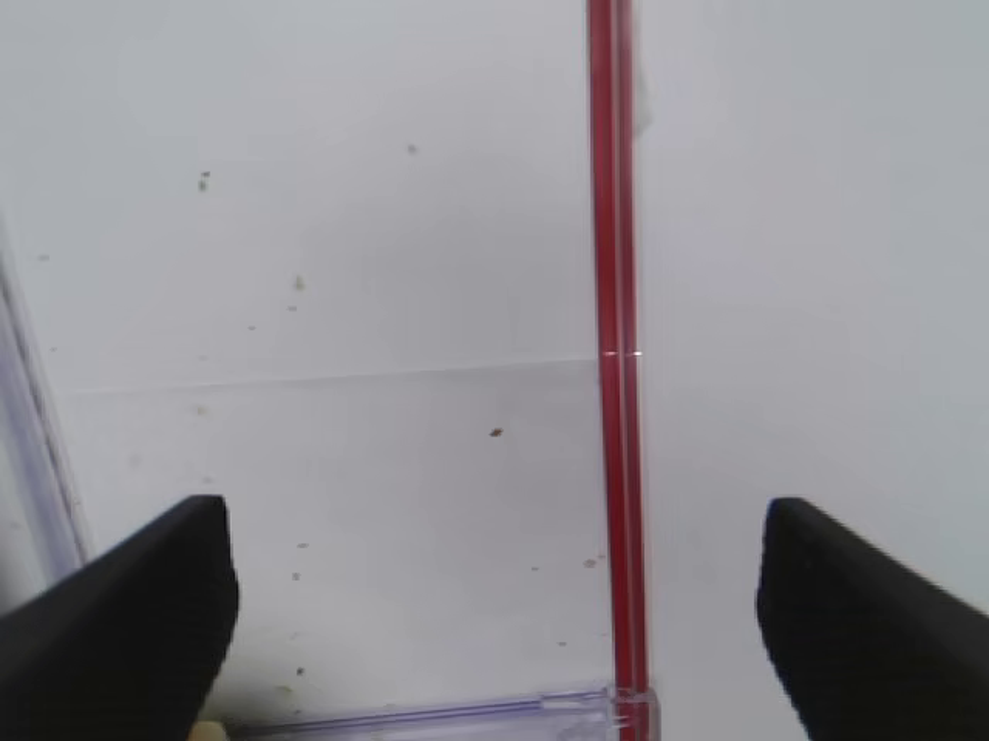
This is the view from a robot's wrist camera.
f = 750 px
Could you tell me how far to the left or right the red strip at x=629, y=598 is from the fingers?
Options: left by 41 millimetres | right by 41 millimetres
right by 41 millimetres
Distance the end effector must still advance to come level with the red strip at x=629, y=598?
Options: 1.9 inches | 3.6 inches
3.6 inches
